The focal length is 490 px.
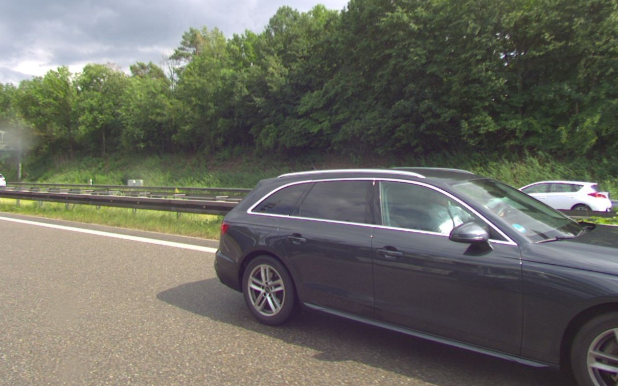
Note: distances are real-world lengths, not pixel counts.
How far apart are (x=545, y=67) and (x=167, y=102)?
38908mm

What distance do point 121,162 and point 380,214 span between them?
2480 inches

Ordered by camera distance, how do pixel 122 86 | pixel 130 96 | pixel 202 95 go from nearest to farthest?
pixel 202 95, pixel 130 96, pixel 122 86

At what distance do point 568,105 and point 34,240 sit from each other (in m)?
32.3

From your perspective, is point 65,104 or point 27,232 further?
point 65,104

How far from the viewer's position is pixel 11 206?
18.5m

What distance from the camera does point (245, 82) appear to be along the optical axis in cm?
4773

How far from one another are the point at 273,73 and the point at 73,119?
140ft

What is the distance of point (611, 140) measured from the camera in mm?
30645

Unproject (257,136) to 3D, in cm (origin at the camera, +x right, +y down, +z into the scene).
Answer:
(-514, -546, 4797)

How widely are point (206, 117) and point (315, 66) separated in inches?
605

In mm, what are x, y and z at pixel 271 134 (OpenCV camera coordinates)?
(-3604, -5371, 45893)

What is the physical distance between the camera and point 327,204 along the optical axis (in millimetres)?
5341

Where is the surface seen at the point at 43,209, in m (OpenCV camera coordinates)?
(-8.95, 0.53, 15.94)

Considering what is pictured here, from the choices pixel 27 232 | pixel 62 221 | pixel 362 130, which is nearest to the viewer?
pixel 27 232

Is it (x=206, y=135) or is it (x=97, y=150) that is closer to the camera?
(x=206, y=135)

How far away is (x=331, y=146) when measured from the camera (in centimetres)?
4156

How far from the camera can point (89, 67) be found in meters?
67.9

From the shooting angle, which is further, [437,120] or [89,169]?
[89,169]

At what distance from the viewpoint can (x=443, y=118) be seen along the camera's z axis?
34.0m

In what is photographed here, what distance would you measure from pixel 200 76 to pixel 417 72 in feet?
102

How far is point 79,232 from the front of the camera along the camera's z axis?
11.5 meters

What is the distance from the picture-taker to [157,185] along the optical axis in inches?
2021
